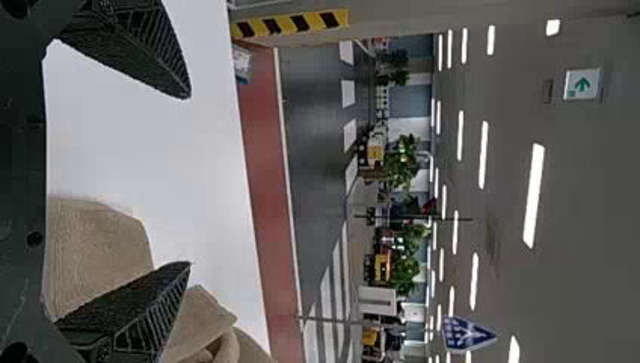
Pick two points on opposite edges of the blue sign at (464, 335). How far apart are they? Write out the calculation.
Real size ≈ 49.6 cm
Endpoints: (443, 335), (495, 335)
Size in pixels = 495 - 443 = 52 px
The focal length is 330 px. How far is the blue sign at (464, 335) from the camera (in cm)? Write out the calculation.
Depth = focal length * real size / size in pixels = 330 * 49.6 / 52 = 314.8 cm
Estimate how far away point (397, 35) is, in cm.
261.1
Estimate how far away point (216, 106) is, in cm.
56.2
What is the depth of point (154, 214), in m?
0.43
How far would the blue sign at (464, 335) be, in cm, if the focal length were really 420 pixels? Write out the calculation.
Depth = focal length * real size / size in pixels = 420 * 49.6 / 52 = 400.6 cm
